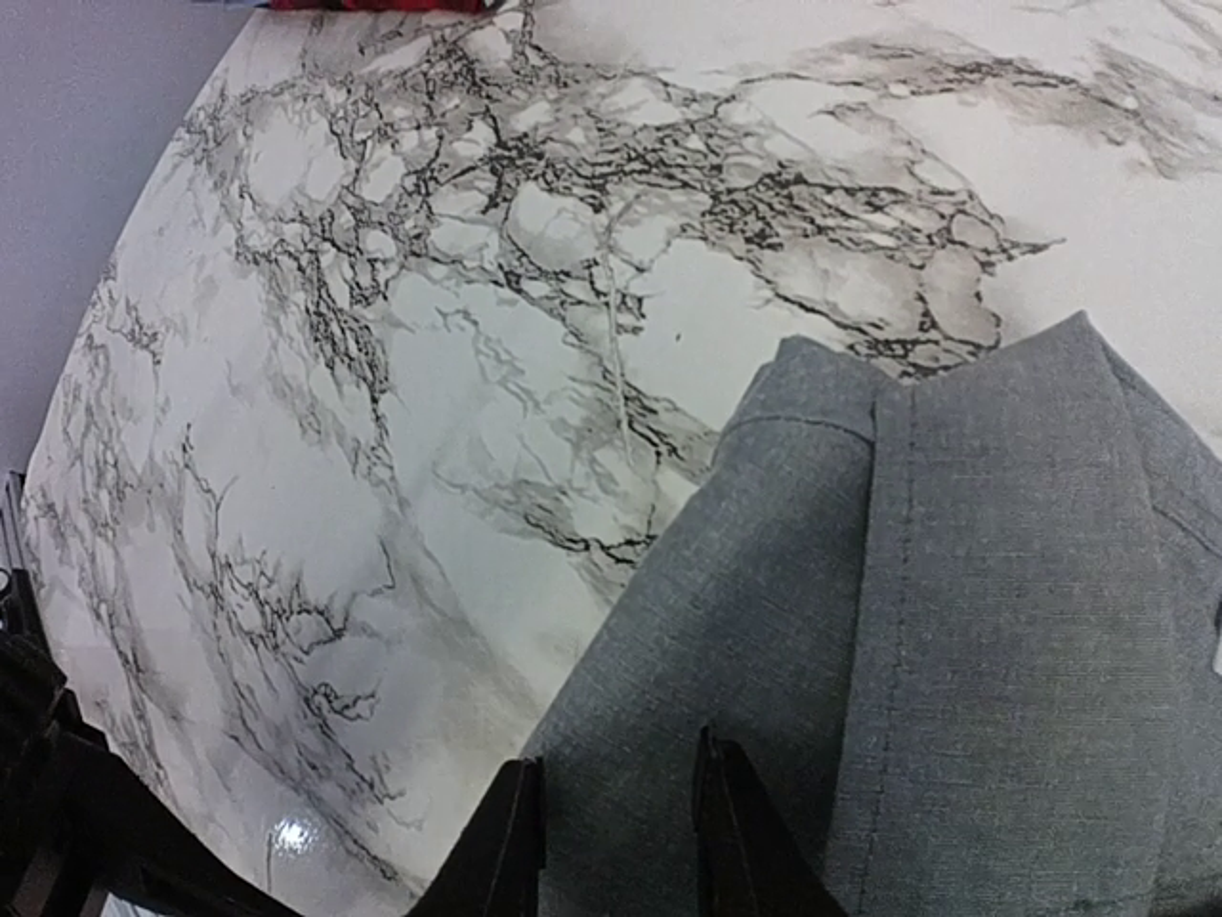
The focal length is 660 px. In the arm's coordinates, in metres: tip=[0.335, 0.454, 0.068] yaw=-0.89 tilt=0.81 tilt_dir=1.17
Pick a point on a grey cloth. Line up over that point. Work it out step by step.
Grey cloth: at (940, 593)
Where the gripper would land: (614, 779)
Offset right in the image ≈ 0.051 m
Offset up in the image ≈ 0.028 m
Image right, in the arm's axes = (cos(yaw), sin(yaw)) = (cos(-0.89), sin(-0.89)) = (0.629, -0.777)
Image up, in the arm's axes = (-sin(yaw), cos(yaw)) = (0.777, 0.629)
Move = offset right × image right + offset up × image up = 0.051 × (0.629, -0.777) + 0.028 × (0.777, 0.629) = (0.054, -0.022) m
Target = tip + move = (0.335, 0.454) + (0.054, -0.022) = (0.389, 0.432) m
Length of the move = √(0.054² + (-0.022)²) = 0.058 m
Lined up already (within 0.02 m)? 0.058 ≥ 0.02, so no
